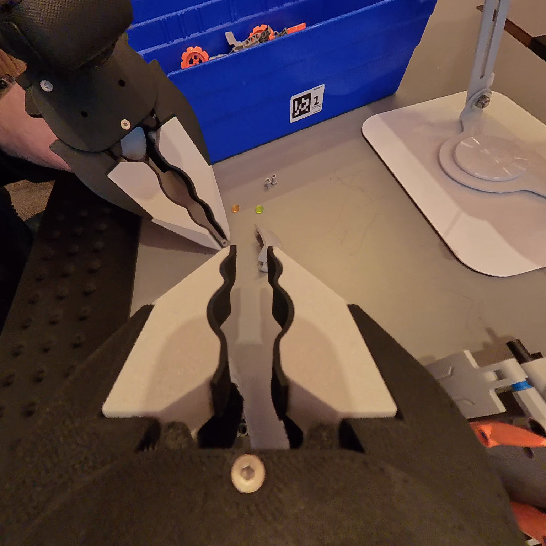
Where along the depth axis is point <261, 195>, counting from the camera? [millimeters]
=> Roughly 296 mm.
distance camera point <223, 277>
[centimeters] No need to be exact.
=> Roughly 11 cm.
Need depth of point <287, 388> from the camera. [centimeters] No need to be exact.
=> Roughly 7 cm.
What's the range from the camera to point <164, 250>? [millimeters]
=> Roughly 265 mm.
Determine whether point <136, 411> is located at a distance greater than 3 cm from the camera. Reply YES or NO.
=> YES.
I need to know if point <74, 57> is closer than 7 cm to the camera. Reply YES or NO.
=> NO.
